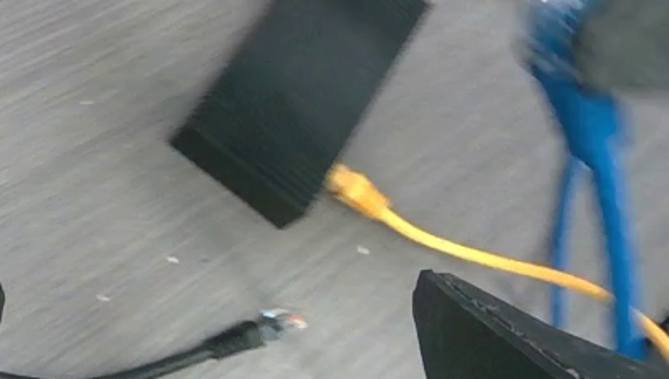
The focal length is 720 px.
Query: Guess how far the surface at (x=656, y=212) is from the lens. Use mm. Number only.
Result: 457
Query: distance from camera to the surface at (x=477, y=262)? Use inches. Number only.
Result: 15.1
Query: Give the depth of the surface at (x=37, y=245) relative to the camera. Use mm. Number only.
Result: 276
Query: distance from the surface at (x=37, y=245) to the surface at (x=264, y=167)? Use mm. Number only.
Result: 100
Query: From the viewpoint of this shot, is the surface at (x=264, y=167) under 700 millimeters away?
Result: Yes
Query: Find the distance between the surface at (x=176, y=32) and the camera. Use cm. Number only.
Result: 33.2
